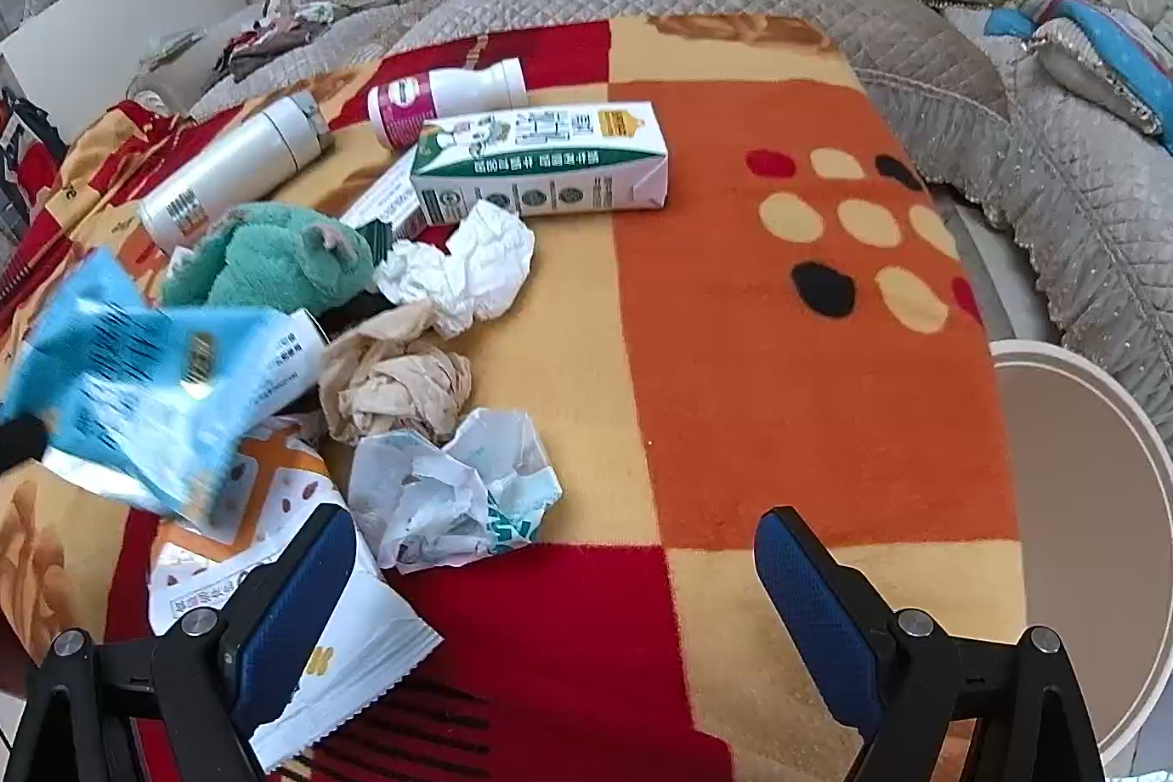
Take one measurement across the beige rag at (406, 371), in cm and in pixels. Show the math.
Actual span ≈ 6.1 cm
Edge pixels: (319, 372), (470, 371)
Span in the image = √((470 - 319)² + (372 - 371)²) = 151 px
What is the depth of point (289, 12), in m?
1.405
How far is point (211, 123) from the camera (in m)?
0.632
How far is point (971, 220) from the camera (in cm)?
88.5
